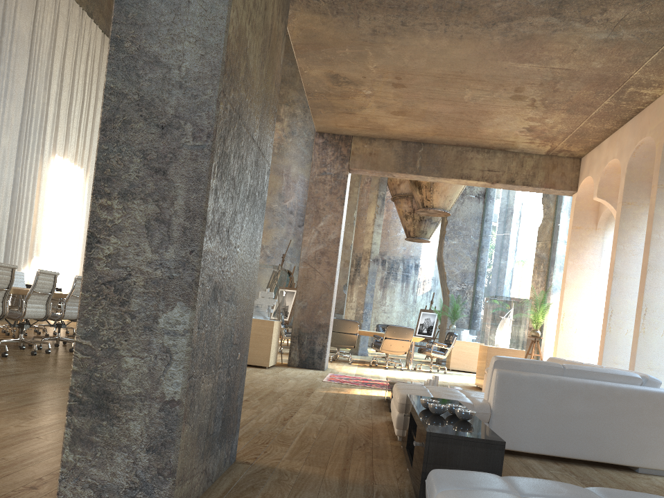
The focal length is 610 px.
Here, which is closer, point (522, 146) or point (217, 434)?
point (217, 434)

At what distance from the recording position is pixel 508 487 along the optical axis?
189cm

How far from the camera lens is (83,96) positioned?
726 inches

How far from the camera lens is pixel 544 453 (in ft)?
14.1

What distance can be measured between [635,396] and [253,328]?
5777mm

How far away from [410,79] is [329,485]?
5818mm

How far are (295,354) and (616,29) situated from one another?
626 centimetres

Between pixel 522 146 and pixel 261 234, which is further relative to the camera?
pixel 522 146

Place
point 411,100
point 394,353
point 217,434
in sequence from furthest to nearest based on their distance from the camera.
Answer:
1. point 394,353
2. point 411,100
3. point 217,434

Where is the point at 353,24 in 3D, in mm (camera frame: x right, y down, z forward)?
(214, -2260, 6552)

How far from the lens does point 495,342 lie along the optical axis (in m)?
30.7

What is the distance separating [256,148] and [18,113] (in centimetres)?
1449

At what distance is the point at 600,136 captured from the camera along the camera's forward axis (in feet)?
29.1

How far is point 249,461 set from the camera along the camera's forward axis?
3267mm

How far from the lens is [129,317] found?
225 cm

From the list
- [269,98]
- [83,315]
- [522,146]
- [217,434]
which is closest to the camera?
[83,315]

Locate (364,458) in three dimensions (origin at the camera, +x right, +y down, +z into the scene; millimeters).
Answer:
(207, 1308, 3696)

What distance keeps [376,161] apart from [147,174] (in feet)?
26.3

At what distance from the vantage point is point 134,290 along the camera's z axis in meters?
2.26

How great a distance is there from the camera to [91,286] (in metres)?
2.28

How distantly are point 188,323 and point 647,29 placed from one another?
5552mm

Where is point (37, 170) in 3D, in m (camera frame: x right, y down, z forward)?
(-7.65, -2.01, 16.15)

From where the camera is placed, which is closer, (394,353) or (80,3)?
(394,353)
